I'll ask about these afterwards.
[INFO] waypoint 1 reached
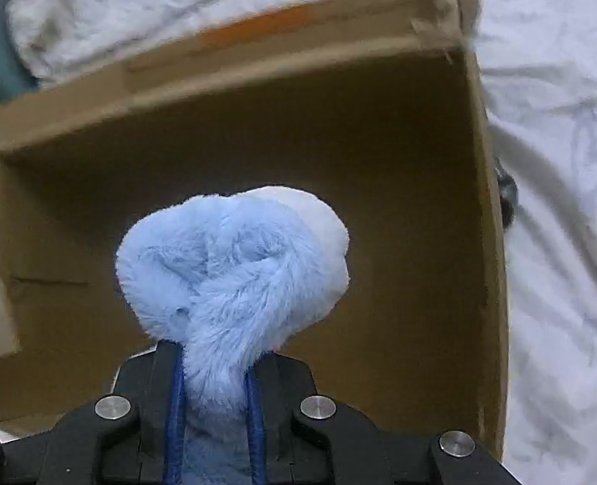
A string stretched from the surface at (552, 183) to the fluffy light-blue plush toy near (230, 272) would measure 245 mm.
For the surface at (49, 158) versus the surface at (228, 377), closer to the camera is the surface at (228, 377).
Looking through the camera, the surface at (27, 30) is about 513 mm away.
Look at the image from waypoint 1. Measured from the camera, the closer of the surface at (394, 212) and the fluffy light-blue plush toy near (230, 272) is the fluffy light-blue plush toy near (230, 272).
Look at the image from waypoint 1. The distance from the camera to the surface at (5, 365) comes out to 238 mm.
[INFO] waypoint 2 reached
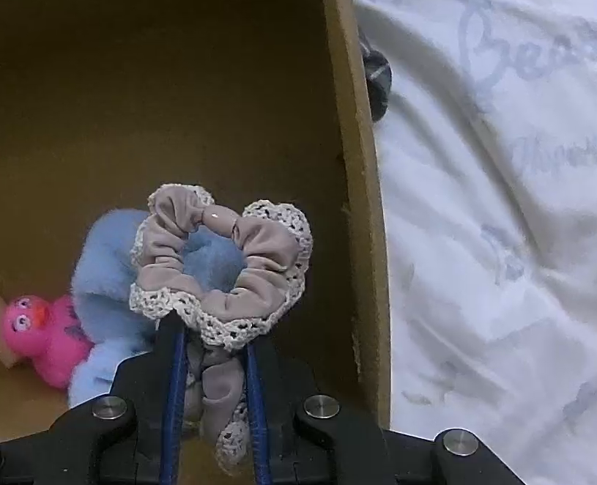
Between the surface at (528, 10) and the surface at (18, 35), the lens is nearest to the surface at (18, 35).
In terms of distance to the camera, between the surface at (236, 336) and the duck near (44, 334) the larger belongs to the duck near (44, 334).
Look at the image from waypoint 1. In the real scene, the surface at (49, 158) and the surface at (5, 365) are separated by 140 mm, point to point.
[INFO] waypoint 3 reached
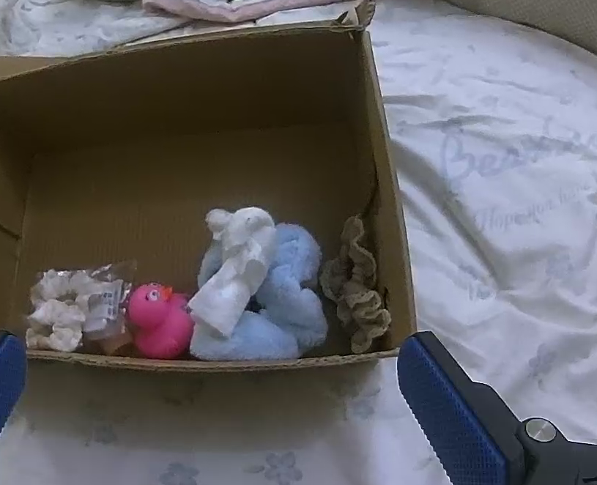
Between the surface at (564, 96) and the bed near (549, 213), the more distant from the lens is the surface at (564, 96).
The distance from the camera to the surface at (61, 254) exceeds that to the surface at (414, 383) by 209 mm.
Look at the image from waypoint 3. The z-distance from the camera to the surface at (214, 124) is 329 mm.
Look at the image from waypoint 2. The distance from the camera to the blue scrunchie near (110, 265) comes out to 152 mm.
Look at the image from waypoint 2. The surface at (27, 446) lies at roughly 66 mm from the camera.
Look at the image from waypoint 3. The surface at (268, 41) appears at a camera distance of 248 mm.
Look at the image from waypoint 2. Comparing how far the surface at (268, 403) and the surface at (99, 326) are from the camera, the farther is the surface at (99, 326).
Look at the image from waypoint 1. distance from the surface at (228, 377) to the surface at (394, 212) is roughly 181 mm
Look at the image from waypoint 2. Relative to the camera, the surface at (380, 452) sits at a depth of 70 mm.
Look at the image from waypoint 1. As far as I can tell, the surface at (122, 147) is 248 mm from the camera.
